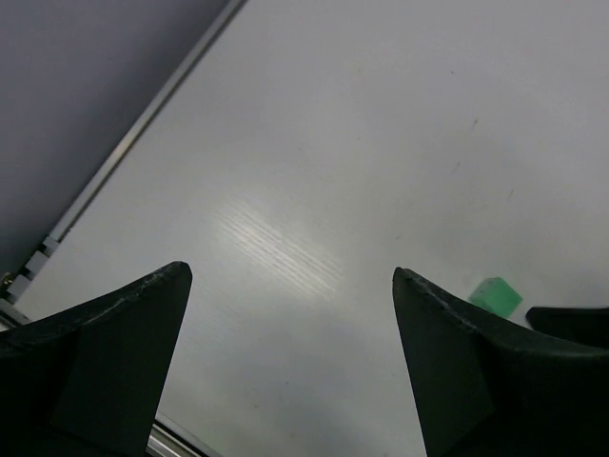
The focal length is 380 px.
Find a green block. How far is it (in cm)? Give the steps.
Location: (493, 295)
Endpoints: (480, 285), (512, 311)
Size in the image = sqrt((512 - 480)^2 + (311 - 285)^2) = 41 px
Actual size: about 3.8 cm
Depth = focal length * actual size / size in the image = 380 * 3.8 / 41 = 35.2 cm
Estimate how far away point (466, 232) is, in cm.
38.8
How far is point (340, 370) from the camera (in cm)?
36.3
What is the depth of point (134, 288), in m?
0.112
